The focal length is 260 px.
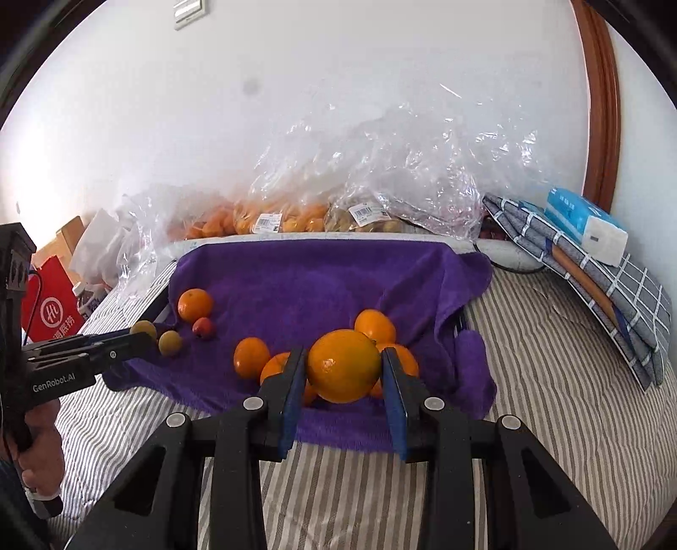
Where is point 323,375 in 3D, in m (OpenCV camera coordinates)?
(-0.008, 0.036, 0.103)

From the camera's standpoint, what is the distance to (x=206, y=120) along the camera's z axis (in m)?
0.380

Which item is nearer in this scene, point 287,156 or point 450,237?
point 450,237

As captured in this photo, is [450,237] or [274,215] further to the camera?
[274,215]

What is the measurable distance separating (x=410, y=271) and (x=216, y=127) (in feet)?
1.472

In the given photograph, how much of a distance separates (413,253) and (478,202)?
0.100m

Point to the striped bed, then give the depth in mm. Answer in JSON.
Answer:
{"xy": [550, 380], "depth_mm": 160}

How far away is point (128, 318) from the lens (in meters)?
0.285

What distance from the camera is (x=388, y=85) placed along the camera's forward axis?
323mm

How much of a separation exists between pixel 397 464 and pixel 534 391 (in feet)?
0.410

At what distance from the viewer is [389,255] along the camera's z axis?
0.934 ft

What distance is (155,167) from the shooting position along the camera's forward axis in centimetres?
44.6

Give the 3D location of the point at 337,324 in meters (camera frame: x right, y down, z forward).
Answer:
(-0.005, 0.033, 0.234)

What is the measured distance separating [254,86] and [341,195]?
0.886 feet

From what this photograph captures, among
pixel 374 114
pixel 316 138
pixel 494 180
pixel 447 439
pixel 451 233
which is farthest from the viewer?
pixel 316 138

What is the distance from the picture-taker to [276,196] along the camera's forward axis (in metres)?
0.414

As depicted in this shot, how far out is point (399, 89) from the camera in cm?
32.3

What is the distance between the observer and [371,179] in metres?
0.346

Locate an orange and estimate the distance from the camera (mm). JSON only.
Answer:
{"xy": [343, 365], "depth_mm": 102}
